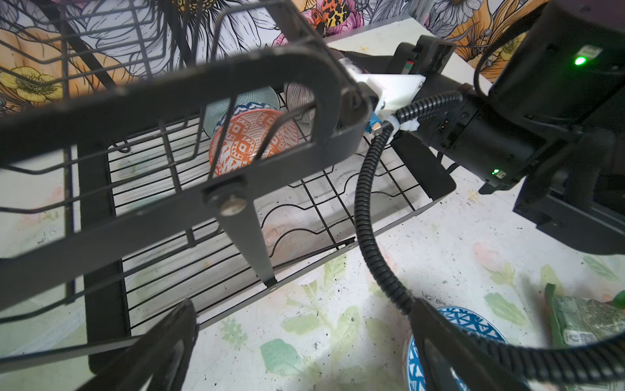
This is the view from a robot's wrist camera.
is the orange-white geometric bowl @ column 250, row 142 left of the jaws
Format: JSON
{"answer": true}

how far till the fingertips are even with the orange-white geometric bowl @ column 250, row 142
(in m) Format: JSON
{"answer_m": 0.258}

